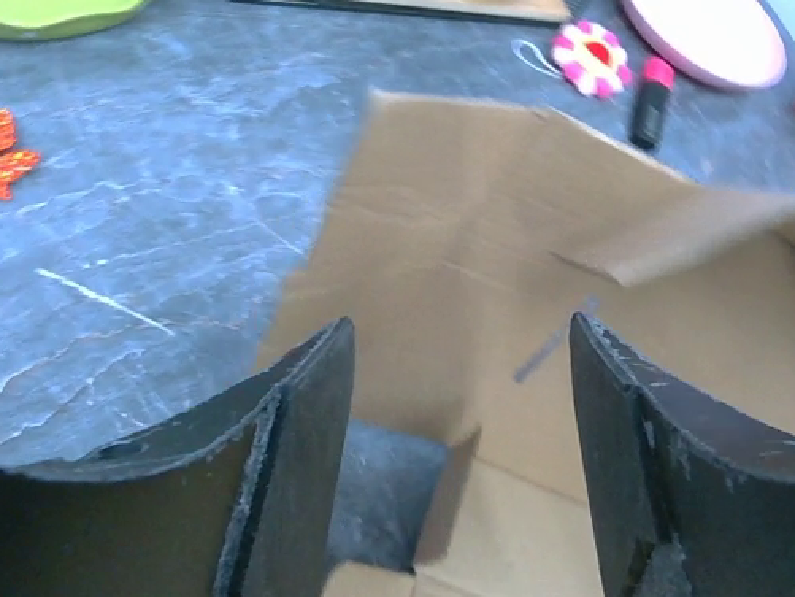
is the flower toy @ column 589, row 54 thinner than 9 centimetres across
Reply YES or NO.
YES
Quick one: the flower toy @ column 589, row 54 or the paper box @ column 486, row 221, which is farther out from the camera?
flower toy
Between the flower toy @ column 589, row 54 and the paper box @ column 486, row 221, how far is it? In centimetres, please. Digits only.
35.8
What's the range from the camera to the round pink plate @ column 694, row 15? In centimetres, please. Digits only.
64.5
